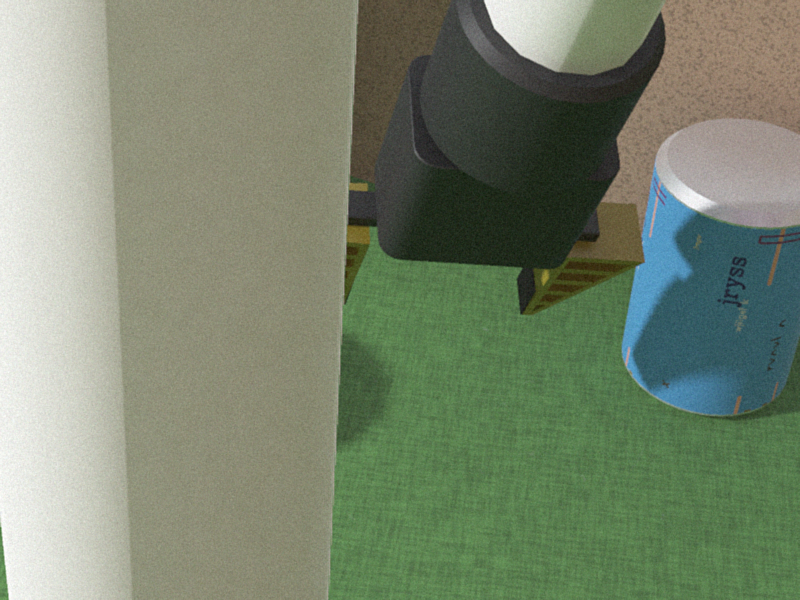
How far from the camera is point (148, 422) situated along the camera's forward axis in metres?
0.17

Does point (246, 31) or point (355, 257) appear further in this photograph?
point (355, 257)

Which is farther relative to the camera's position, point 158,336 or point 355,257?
point 355,257

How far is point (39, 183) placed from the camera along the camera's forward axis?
0.515 ft

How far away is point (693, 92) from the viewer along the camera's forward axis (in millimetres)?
620

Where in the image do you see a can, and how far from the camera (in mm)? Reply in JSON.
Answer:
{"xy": [718, 269], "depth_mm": 559}

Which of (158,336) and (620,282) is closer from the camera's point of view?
(158,336)

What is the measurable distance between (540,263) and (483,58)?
0.369ft

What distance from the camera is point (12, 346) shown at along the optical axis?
0.17 metres

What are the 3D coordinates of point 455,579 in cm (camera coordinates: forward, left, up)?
(54.1, -2.1, -10.7)

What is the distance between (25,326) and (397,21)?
0.52 metres

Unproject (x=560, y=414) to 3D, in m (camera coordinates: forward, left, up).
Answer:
(0.611, -0.069, -0.049)

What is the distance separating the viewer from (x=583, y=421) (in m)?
0.61

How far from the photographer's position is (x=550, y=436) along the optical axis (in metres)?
0.60

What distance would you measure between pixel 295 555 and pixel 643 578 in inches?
14.67

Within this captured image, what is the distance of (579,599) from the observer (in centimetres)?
53.5

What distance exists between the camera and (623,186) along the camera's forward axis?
666 mm

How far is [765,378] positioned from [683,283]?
2.48 inches
